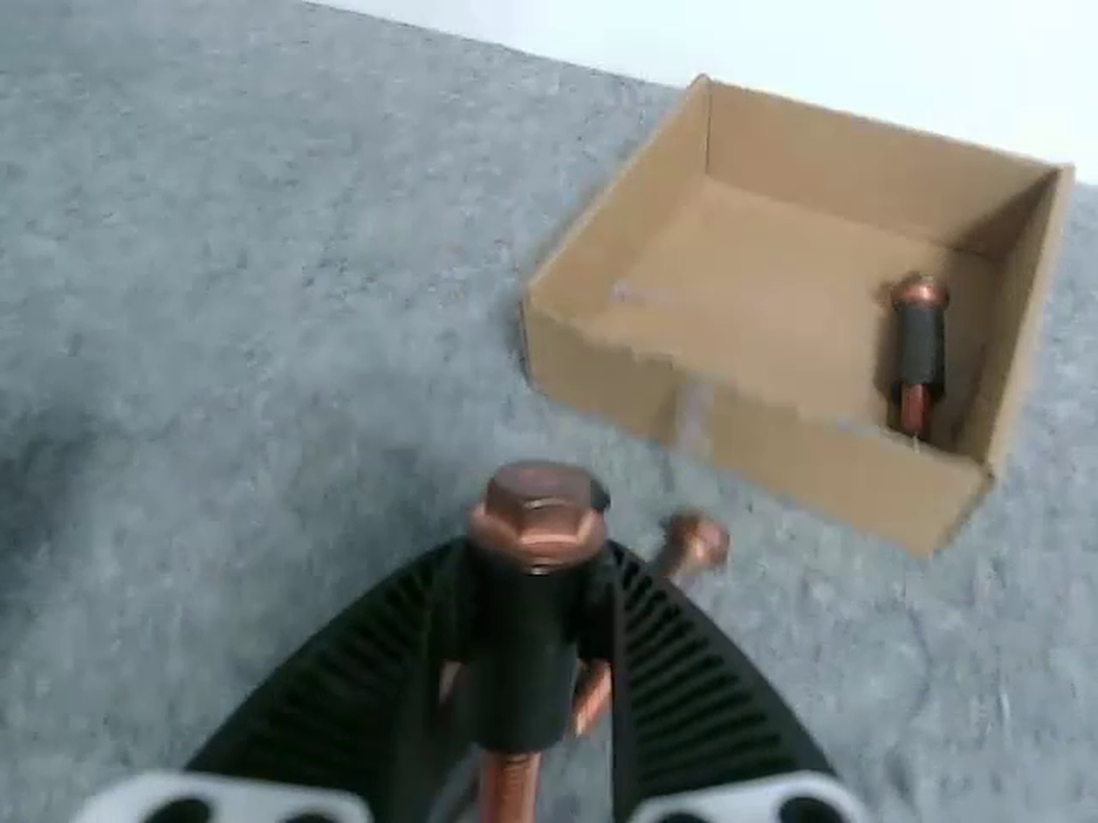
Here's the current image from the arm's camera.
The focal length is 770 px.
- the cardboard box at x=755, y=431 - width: 15 cm
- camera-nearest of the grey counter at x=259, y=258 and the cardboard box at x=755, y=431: the cardboard box
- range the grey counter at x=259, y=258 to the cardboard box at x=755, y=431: 24 cm
